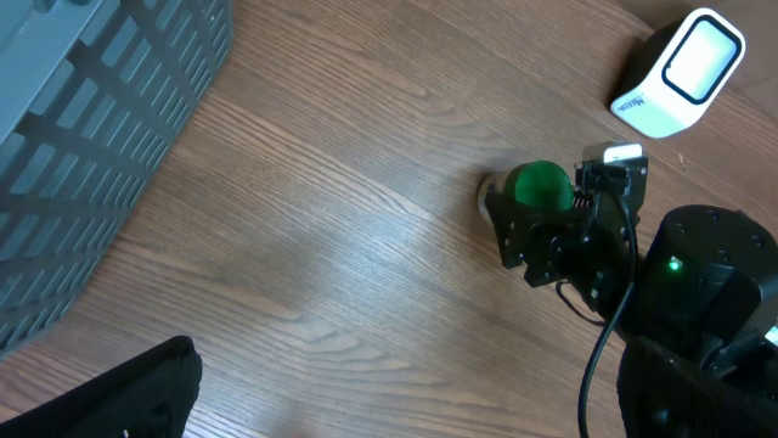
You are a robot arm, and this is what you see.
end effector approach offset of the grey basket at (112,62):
5.3 in.
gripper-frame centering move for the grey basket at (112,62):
Left 5.4 in, up 2.3 in.
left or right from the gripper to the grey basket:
Left.
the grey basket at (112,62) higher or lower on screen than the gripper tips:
Higher.
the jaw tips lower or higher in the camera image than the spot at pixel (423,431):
Higher.
